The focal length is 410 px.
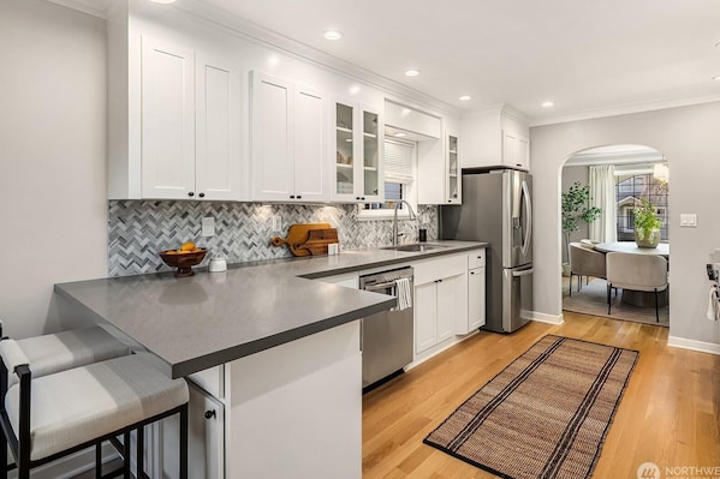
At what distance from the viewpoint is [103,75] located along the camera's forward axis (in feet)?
7.13

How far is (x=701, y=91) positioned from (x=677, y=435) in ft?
10.2

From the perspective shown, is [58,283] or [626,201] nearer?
[58,283]

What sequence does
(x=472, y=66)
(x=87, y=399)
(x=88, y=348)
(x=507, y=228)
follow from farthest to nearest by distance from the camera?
(x=507, y=228), (x=472, y=66), (x=88, y=348), (x=87, y=399)

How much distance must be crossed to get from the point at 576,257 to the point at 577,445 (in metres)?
4.60

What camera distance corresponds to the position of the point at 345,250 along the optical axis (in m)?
3.51

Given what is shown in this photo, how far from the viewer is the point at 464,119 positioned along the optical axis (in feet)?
14.7

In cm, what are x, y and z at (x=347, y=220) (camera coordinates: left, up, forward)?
(10, 17, 353)

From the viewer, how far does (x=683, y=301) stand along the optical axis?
391cm

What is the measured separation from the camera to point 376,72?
127 inches

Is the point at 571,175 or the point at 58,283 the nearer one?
the point at 58,283

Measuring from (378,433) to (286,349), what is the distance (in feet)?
4.19

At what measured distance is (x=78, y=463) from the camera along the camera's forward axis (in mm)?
2101

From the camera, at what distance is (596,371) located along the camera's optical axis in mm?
3264

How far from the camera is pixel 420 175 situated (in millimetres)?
4304

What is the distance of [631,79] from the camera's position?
3.39 metres

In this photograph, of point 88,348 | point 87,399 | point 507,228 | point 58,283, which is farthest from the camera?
point 507,228

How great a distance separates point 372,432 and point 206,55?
91.7 inches

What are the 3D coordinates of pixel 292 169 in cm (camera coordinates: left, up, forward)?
(44, 46, 266)

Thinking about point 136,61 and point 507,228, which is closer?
point 136,61

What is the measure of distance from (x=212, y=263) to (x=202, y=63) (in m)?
1.13

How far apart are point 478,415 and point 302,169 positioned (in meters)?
1.94

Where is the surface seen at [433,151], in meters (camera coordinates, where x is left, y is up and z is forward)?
(-0.77, 0.92, 4.23)
